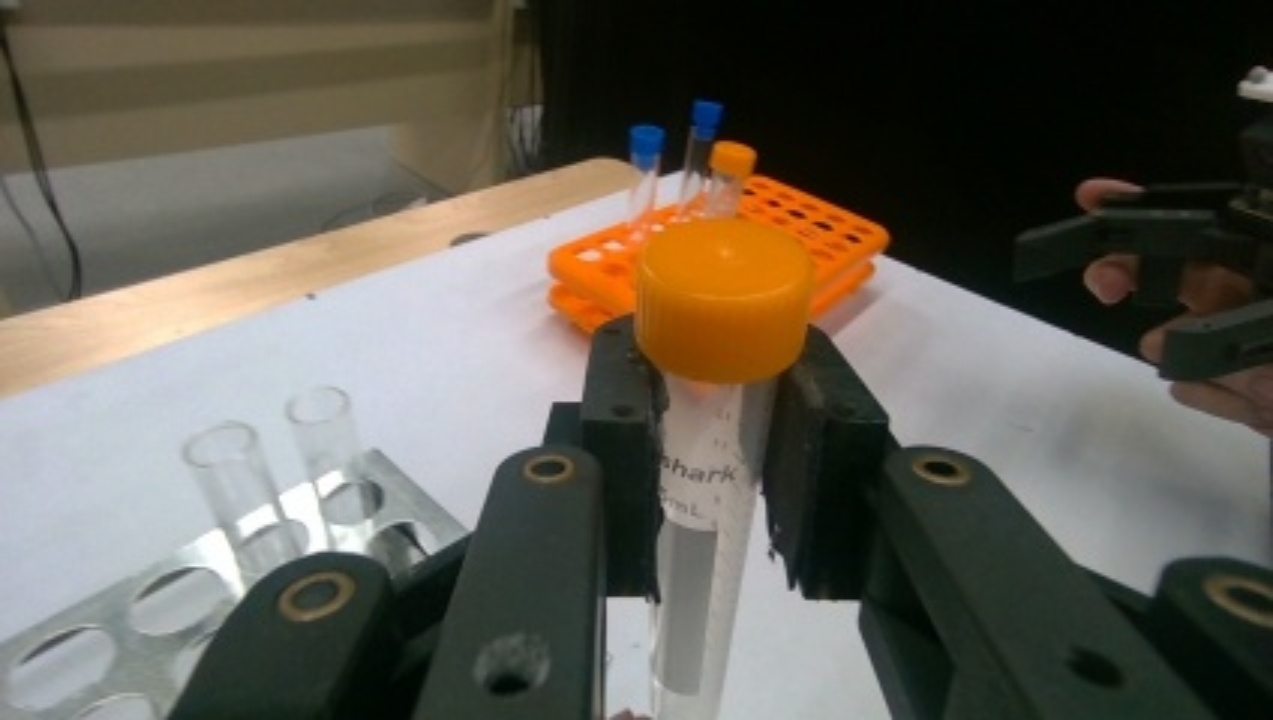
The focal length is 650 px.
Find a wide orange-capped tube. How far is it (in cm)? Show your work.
Position in the image: (722, 268)
Endpoints: (638, 301), (809, 301)
Span in pixels = 809 − 638 = 171 px
Real span ≈ 2.2 cm
Distance from the camera = focal length × real span ÷ span in pixels = 650 × 2.2 ÷ 171 = 8.4 cm
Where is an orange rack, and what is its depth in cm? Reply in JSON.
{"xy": [589, 262], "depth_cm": 37.6}
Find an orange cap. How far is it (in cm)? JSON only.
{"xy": [731, 160], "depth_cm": 32.0}
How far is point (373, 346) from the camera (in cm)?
36.5
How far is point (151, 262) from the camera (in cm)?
158.6
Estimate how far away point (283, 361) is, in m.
0.343
